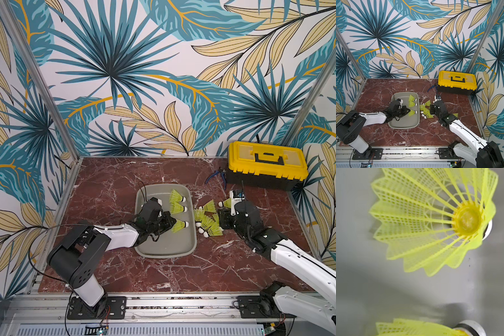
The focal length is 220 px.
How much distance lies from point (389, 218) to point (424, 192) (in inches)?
0.95

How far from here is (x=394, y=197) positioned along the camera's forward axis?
11.9 cm

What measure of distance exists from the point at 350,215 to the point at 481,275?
101 millimetres

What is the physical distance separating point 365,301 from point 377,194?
50mm

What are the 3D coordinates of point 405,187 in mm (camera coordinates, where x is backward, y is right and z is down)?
(-120, -6, -32)

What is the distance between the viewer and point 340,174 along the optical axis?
0.347ft

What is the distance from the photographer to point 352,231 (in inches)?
4.32

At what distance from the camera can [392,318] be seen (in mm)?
124

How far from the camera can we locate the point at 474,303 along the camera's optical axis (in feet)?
0.53

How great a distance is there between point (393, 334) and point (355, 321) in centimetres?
2.1

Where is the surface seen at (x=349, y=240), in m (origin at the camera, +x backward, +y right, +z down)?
(-0.109, -0.031, -0.005)

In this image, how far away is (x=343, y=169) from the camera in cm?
10.6

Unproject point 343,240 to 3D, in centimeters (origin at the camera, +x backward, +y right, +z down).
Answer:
(-10.7, -3.3, -0.5)

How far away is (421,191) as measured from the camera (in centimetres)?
12.4

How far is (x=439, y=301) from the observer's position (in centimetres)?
14.5

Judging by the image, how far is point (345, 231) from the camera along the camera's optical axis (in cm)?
10.8
